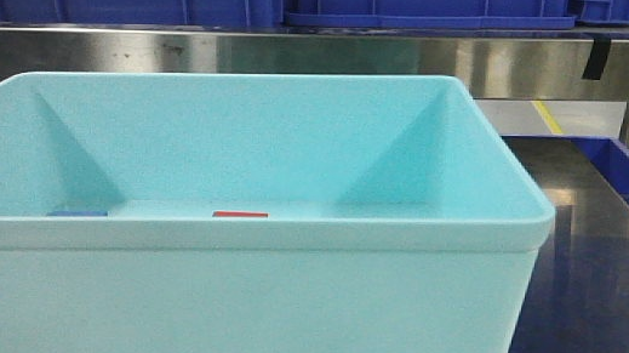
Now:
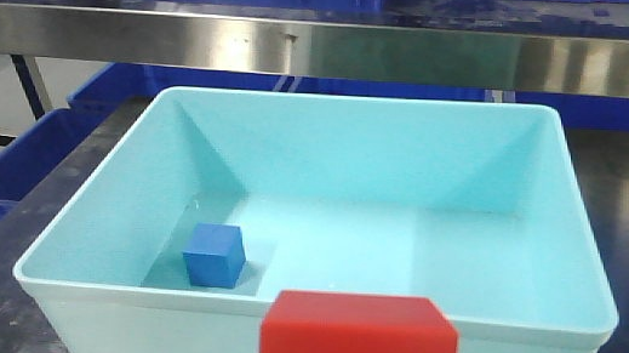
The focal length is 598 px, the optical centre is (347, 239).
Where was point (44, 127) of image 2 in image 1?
out of view
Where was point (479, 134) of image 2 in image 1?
[380, 109]
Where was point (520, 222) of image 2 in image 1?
[434, 209]
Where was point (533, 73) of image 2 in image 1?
hidden
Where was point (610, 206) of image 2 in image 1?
hidden
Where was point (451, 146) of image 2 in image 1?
[352, 125]
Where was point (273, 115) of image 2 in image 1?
[149, 99]
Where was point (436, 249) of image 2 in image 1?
hidden
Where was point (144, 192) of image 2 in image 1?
out of view
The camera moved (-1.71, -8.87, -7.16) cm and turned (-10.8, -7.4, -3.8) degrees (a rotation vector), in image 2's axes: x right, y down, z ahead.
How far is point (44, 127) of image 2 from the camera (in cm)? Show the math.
Match in image 1: out of view, so can't triangulate
Depth by eye ≈ 113.6 cm
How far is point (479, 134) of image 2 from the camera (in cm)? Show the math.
Match in image 1: (380, 109)
Lens distortion: small
Without the rotation = (380, 109) rotated by (10.8, 7.4, 3.8) degrees = (476, -14)
Shift in y = -14 - 134 = -148 px
Pixels from centre = -14 - 239 = -253 px
Depth = (focal length * move down - pixels from centre * move ahead) / shift = (598 * (-8.87) - (-253) * (-7.16)) / (-148) = (-5304.26 - 1811.48) / (-148) = -7115.74 / (-148) = 48.1 cm
